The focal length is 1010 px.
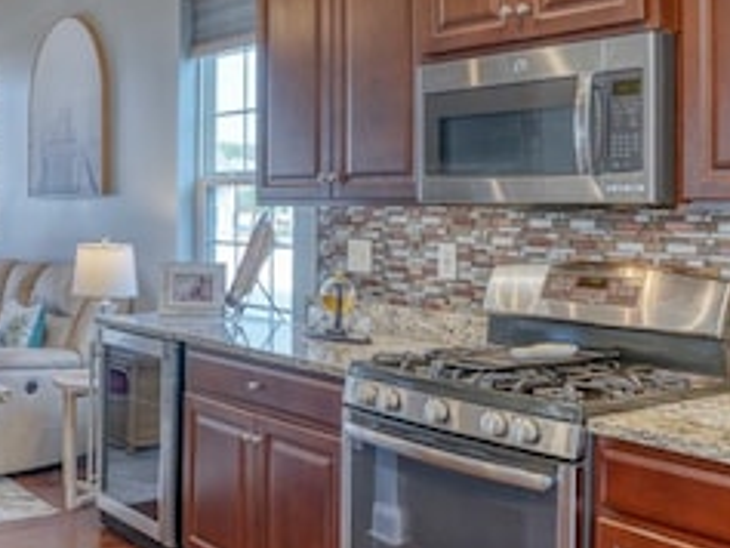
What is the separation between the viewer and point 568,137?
269 cm

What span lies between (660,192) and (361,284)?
4.90 feet

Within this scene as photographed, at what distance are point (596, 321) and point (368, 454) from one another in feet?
2.38

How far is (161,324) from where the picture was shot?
3.79 metres

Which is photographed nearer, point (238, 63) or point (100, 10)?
point (238, 63)

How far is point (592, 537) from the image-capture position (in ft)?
7.89

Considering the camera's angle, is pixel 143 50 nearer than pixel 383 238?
No

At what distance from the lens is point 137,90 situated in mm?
5404

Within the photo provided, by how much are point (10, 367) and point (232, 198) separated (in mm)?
1364

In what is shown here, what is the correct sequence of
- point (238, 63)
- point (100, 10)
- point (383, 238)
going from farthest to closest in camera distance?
point (100, 10), point (238, 63), point (383, 238)

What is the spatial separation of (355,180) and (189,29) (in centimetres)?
207

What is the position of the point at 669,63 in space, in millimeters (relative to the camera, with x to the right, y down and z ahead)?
(683, -499, 2556)

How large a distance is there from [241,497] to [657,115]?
1.73m

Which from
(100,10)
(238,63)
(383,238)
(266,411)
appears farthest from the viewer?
(100,10)

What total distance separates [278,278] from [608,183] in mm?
2082

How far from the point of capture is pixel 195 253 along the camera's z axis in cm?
505

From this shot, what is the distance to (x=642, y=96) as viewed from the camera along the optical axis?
8.40 ft

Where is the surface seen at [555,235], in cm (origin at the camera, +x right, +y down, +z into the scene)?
(54, -12, 325)

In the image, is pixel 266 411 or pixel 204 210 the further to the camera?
pixel 204 210

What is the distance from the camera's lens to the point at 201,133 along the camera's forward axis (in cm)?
505

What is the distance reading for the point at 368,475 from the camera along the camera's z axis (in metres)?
2.83

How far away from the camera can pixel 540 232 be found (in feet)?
10.8

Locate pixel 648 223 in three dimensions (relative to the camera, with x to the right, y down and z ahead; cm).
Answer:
(74, -15, 302)
